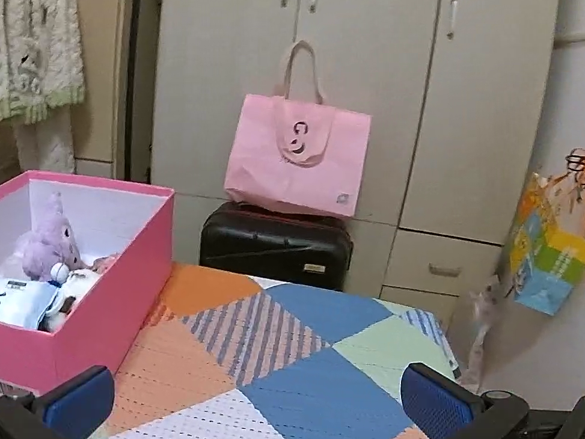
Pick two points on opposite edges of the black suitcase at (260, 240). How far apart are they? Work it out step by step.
Physical span ≈ 35.3 cm
Opposite edges: (202, 230), (350, 257)
Span in pixels = √((350 - 202)² + (257 - 230)²) = 150 px
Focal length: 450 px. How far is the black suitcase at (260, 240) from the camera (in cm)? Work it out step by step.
Depth = focal length × physical span / span in pixels = 450 × 35.3 / 150 = 105.9 cm
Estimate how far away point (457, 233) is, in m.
1.194
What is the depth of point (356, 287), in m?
1.309
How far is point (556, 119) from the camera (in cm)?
94.9
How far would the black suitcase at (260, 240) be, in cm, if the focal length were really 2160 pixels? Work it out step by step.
Depth = focal length × physical span / span in pixels = 2160 × 35.3 / 150 = 508.3 cm
